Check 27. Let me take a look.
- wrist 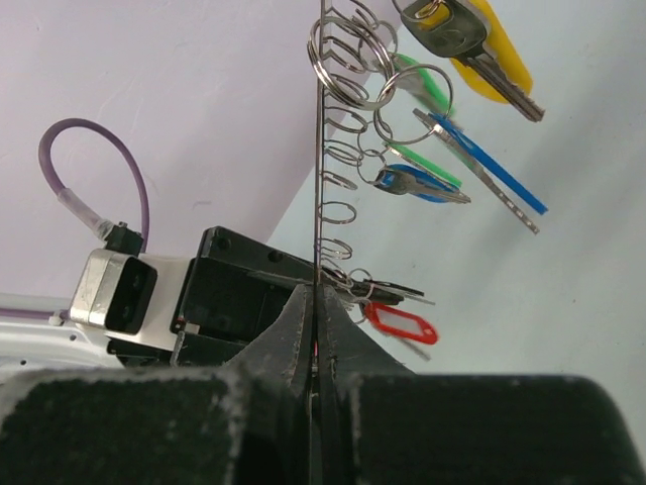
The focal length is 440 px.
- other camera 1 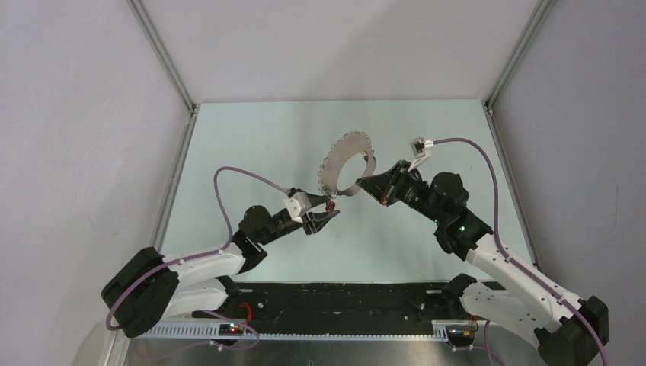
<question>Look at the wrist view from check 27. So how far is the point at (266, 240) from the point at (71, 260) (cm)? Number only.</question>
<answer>34.7</answer>
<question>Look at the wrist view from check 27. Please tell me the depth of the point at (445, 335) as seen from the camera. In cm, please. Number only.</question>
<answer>44.2</answer>
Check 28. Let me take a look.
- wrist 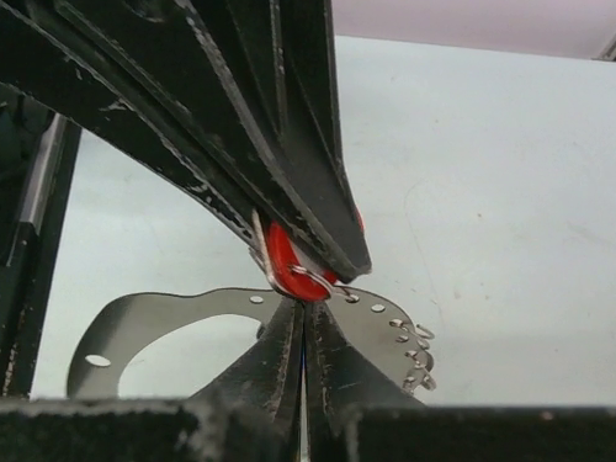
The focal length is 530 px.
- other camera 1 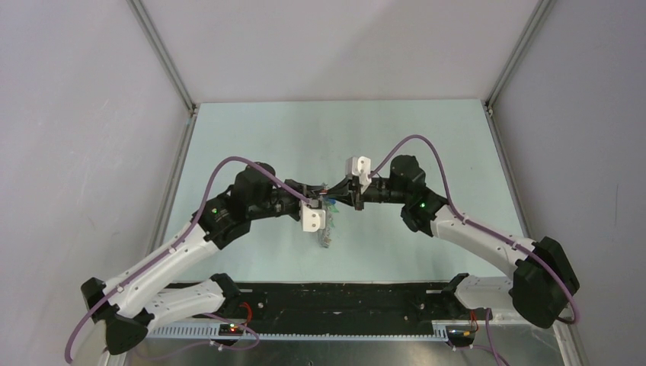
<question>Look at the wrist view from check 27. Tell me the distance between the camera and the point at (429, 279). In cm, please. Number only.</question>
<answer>48.7</answer>
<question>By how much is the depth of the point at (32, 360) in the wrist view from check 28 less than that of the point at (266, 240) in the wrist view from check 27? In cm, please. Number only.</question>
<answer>50.7</answer>
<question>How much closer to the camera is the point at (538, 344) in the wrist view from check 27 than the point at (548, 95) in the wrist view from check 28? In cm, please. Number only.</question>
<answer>28.5</answer>
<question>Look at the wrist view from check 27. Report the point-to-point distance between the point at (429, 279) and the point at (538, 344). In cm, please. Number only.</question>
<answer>14.0</answer>
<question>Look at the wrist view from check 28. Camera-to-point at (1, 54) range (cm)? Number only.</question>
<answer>9.7</answer>
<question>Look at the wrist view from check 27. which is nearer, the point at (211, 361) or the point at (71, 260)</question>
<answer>point at (211, 361)</answer>
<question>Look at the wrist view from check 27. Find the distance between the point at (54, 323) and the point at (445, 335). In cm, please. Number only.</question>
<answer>37.2</answer>
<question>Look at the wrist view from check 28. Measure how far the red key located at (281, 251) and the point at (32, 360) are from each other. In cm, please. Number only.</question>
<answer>32.5</answer>
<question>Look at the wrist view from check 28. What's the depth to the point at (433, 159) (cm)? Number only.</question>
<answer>55.3</answer>
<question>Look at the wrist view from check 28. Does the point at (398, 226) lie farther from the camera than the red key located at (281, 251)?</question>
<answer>yes</answer>
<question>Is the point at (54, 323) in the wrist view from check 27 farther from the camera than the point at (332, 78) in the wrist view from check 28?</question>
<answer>yes</answer>
